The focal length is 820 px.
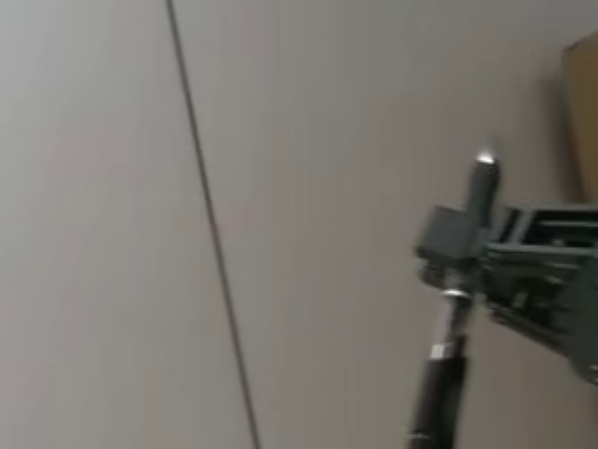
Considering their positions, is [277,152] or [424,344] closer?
[277,152]

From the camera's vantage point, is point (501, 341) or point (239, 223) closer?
point (239, 223)

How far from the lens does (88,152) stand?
0.468m

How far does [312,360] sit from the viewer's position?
55.4 centimetres

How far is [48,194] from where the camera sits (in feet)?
1.458

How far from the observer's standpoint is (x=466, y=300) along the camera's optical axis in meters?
0.278

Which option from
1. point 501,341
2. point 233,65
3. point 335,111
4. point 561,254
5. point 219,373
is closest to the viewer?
point 561,254

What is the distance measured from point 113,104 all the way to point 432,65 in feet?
1.038

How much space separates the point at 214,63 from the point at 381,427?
28.0 centimetres

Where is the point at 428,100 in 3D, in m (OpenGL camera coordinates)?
(0.106, 0.099, -0.696)

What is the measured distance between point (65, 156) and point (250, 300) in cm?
14.9

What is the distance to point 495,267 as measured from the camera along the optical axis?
0.270 m

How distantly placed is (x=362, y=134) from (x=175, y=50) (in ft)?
0.553

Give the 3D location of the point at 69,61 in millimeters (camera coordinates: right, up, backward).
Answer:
(-131, 92, -473)

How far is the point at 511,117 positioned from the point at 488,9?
9.9 cm

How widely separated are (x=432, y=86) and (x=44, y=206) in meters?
0.374

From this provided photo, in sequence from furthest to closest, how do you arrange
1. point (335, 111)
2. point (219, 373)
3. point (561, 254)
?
1. point (335, 111)
2. point (219, 373)
3. point (561, 254)

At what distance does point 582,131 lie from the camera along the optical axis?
797mm

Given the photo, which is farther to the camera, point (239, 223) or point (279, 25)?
point (279, 25)

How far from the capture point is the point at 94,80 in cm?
48.1

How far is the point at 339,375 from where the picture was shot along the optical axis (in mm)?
569

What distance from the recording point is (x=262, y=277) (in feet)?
1.765

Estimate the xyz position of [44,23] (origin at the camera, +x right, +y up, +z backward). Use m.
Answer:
(-0.143, 0.111, -0.467)
